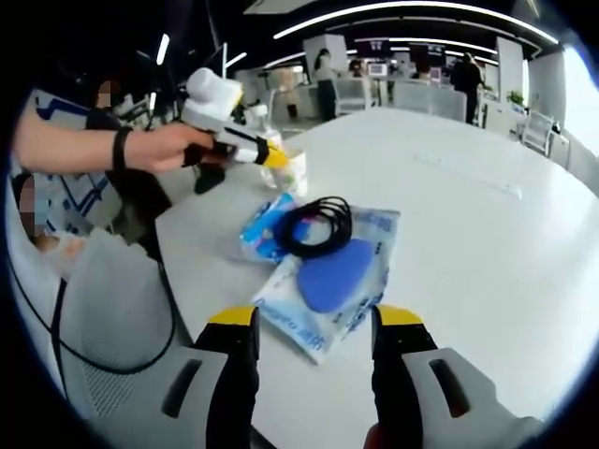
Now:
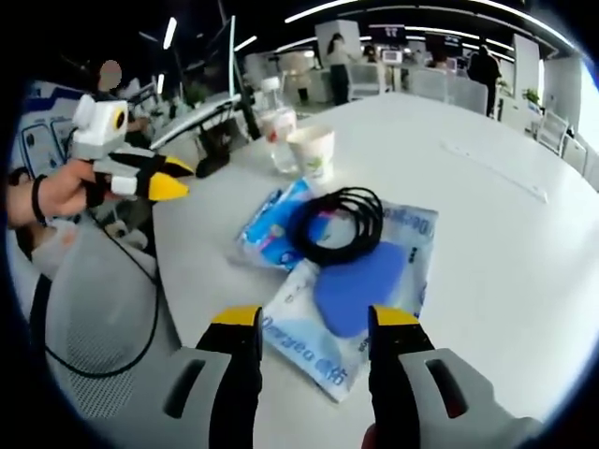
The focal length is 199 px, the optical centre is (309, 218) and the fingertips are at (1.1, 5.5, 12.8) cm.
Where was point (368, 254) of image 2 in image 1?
[341, 249]
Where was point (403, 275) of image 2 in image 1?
[371, 264]
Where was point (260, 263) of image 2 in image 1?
[254, 258]
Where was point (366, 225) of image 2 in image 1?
[339, 227]
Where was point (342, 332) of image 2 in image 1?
[319, 309]
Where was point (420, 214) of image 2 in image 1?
[385, 215]
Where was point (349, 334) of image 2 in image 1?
[326, 310]
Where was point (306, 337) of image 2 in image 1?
[291, 313]
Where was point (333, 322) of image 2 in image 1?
[313, 301]
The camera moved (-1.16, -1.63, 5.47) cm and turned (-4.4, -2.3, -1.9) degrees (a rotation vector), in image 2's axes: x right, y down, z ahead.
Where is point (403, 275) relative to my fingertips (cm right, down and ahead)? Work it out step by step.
Same point in image 1: (371, 264)
Lens distortion: too large to triangulate
Depth ≈ 17.7 cm
Right of the camera ≈ 9.4 cm
Down from the camera ≈ 5.7 cm
Offset = (right, down, depth) - fingertips = (9.4, 5.7, 17.7) - (1.1, 5.5, 12.8) = (8.3, 0.2, 4.9) cm
Is that point where the fingertips would close? no
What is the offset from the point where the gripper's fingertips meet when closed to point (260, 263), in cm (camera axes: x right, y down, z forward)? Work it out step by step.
Same point in image 1: (254, 258)
Lens distortion: small
Without the rotation = (254, 258) rotated by (4.4, 2.3, 1.9) degrees = (262, 240)
Shift in y = 240 - 263 = -23 px
Pixels from centre = 240 - 218 = 22 px
Depth = (focal length * move down - pixels from centre * move ahead) / shift = (199 * (-1.63) - 22 * 5.47) / (-23) = (-324.37 - 120.34) / (-23) = -444.71 / (-23) = 19.3 cm
Right of the camera ≈ -4.9 cm
Down from the camera ≈ 4.5 cm
Offset = (right, down, depth) - fingertips = (-4.9, 4.5, 19.3) - (1.1, 5.5, 12.8) = (-6.0, -1.0, 6.5) cm
Is that point where the fingertips would close? no
